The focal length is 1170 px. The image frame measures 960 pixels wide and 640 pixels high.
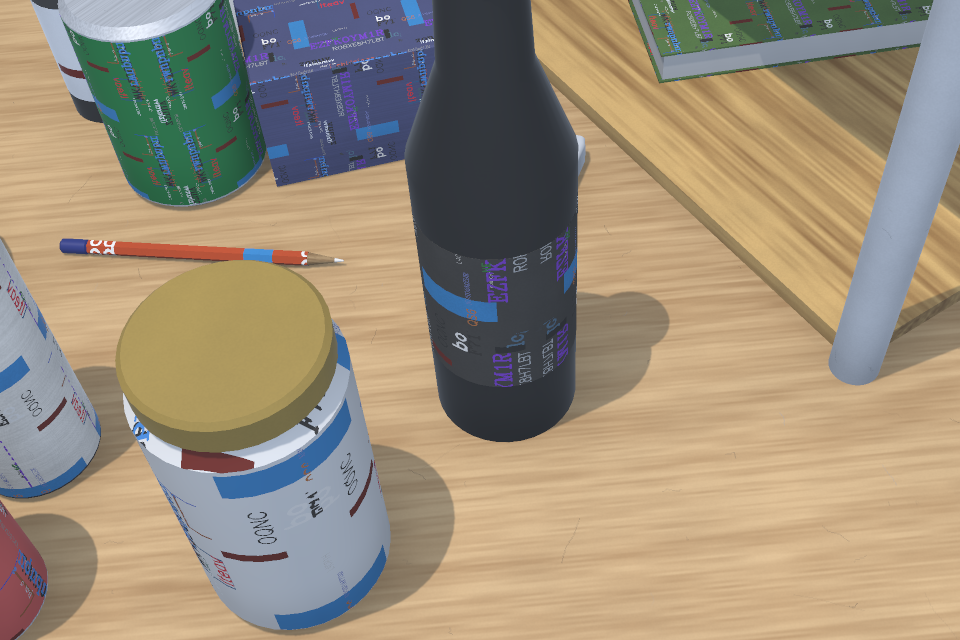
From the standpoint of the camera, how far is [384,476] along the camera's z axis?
485mm

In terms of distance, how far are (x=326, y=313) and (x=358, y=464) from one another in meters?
0.060

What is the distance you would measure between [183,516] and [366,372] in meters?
0.146

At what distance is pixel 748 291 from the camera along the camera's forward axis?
1.757 ft

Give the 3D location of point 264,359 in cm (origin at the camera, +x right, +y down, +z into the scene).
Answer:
(-6.5, 1.2, 35.2)

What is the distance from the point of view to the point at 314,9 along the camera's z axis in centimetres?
57.6

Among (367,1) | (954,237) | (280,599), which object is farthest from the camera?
(367,1)

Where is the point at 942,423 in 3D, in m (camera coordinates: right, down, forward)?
(0.192, 0.043, 0.486)

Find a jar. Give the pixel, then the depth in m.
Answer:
(258,439), 0.346 m

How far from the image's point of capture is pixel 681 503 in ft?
1.538

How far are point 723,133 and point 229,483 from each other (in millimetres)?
338

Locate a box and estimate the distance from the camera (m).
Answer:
(335, 80), 0.554 m

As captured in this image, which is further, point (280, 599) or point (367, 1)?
point (367, 1)

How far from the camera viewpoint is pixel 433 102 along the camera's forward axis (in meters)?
0.375

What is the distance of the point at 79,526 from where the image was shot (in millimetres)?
478

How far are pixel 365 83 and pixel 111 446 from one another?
0.205m

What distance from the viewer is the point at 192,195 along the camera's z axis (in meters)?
0.580

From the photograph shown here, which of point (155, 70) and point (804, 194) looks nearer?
point (155, 70)

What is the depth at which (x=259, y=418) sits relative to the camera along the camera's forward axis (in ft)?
1.117
